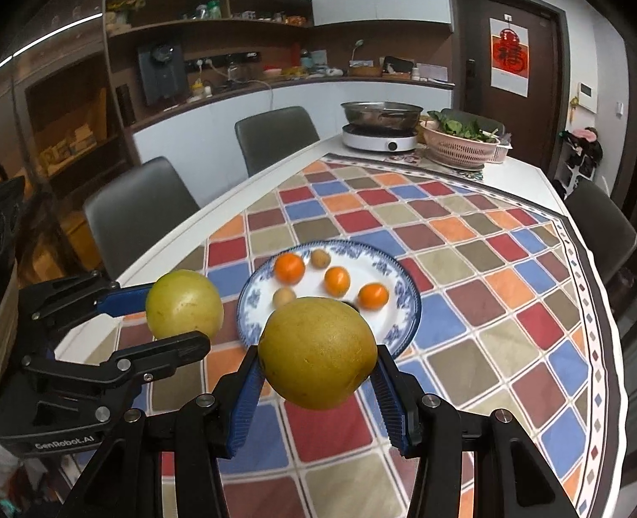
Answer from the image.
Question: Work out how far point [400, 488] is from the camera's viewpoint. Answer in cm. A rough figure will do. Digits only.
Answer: 14

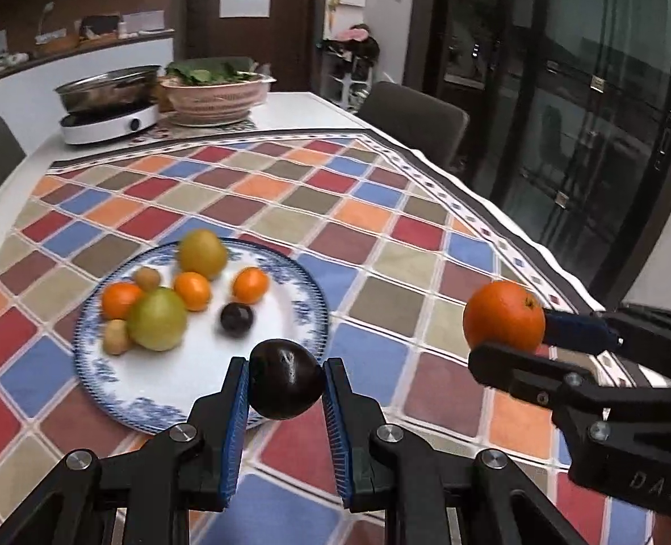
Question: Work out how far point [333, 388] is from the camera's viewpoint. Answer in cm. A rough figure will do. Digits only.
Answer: 11

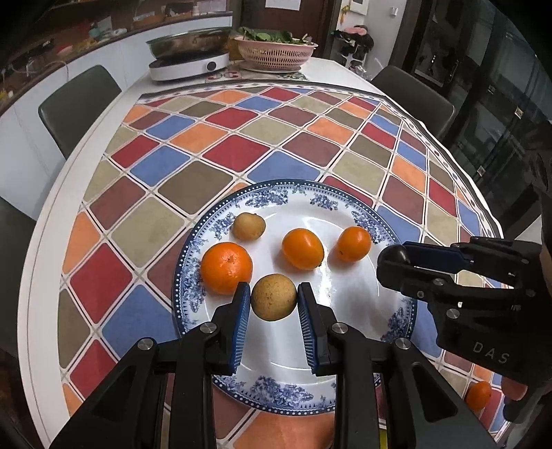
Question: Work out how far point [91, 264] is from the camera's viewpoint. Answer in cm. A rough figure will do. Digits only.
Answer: 16

